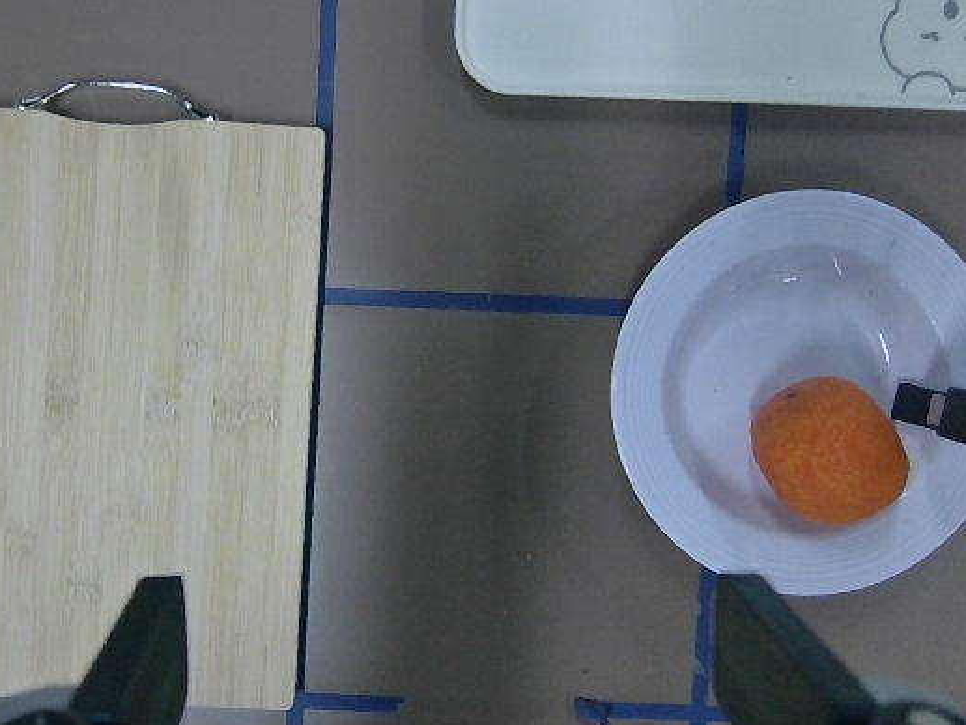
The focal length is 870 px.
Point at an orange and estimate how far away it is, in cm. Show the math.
Location: (828, 449)
Edge pixels: (771, 483), (888, 418)
Size in pixels = sqrt((888 - 771)^2 + (483 - 418)^2) = 134 px
Physical size: about 6.9 cm
Distance from the camera = focal length * physical size / size in pixels = 870 * 6.9 / 134 = 44.8 cm
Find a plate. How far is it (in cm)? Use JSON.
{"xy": [804, 283], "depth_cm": 49.2}
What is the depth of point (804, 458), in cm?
46.3
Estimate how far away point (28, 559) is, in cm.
49.5
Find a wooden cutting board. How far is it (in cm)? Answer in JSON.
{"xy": [101, 296], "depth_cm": 49.0}
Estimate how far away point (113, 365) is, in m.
0.491
